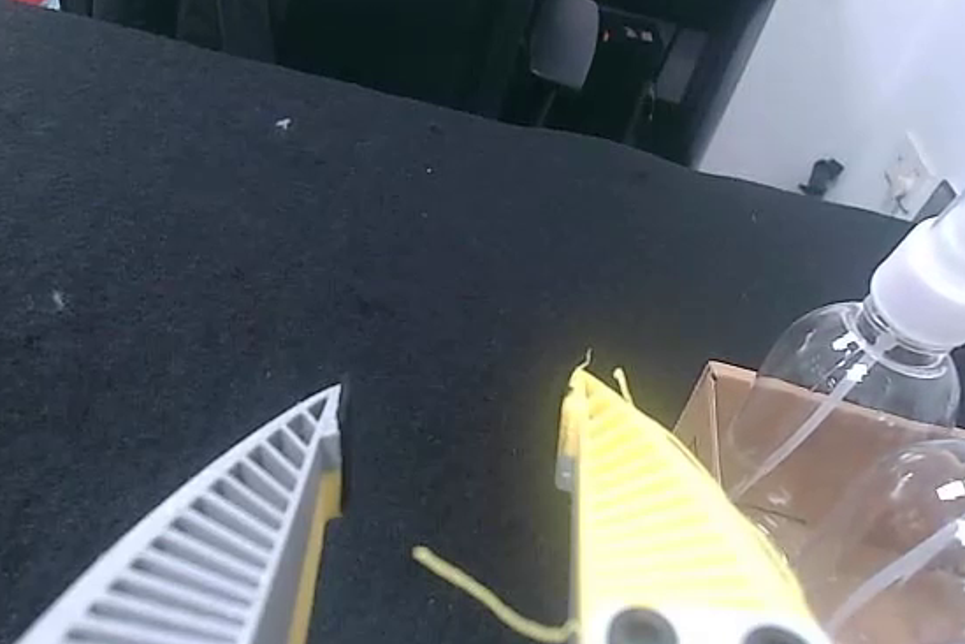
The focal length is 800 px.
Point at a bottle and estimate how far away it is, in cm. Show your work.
Position in the image: (874, 354)
Opposite edges: (857, 302), (954, 419)
Span in pixels = √((954 − 857)² + (419 − 302)²) = 152 px
Actual span ≈ 3.2 cm
Distance = focal length × actual span ÷ span in pixels = 800 × 3.2 ÷ 152 = 16.8 cm
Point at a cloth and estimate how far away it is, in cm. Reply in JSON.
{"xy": [141, 263], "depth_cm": 37.8}
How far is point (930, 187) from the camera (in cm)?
156.8
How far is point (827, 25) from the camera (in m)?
1.67
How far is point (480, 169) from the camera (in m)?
0.50
